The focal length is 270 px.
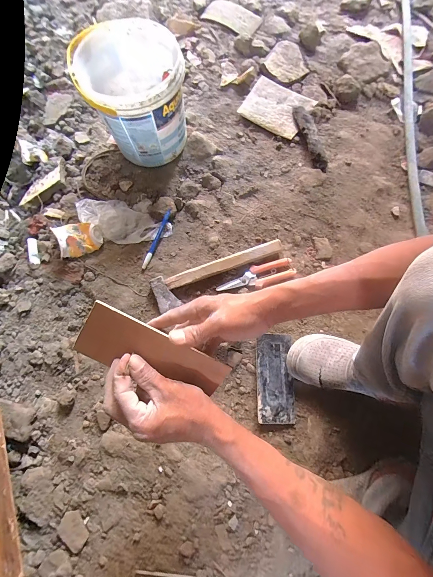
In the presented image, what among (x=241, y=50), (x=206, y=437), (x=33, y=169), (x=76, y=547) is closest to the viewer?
(x=206, y=437)

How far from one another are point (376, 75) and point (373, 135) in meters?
0.200

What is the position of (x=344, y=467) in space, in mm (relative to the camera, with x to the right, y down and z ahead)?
(250, 348, 520)

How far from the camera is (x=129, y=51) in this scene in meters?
0.593

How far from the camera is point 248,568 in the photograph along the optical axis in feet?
1.580

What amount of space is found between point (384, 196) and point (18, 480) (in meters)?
0.999

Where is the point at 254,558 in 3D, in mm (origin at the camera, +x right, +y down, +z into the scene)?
(69, 491, 486)

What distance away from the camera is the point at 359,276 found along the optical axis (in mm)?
322

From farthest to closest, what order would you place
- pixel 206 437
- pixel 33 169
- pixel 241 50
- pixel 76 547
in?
pixel 241 50
pixel 33 169
pixel 76 547
pixel 206 437

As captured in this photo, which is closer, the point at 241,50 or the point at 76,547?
the point at 76,547

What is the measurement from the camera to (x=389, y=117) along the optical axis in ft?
2.362

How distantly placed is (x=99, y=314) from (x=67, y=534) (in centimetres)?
49.7

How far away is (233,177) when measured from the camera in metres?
0.667

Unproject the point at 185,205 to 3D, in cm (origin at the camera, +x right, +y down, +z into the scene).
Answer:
(-7.6, -20.2, 65.3)

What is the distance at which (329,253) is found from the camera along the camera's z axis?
0.619m

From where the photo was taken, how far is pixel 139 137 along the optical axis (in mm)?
574

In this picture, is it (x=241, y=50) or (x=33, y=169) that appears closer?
(x=33, y=169)

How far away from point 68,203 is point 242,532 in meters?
0.803

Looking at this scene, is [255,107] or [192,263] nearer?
[192,263]

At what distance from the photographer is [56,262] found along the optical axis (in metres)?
0.618

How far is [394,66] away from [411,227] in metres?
0.491

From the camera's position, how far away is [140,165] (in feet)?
2.210

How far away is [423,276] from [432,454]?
0.322 m
